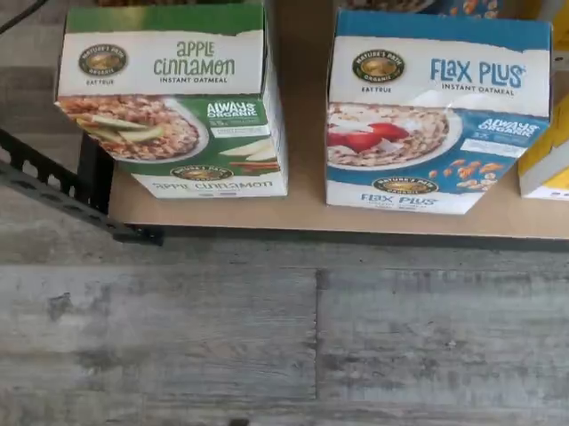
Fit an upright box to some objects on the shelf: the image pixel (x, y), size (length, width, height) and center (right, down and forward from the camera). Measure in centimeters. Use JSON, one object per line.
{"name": "blue oatmeal box", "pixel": [426, 113], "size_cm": [12.0, 7.8, 20.5], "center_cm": [9.5, -5.6, 40.2]}
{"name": "green oatmeal box", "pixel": [184, 99], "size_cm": [12.5, 7.7, 20.2], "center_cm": [-6.3, -6.7, 41.8]}

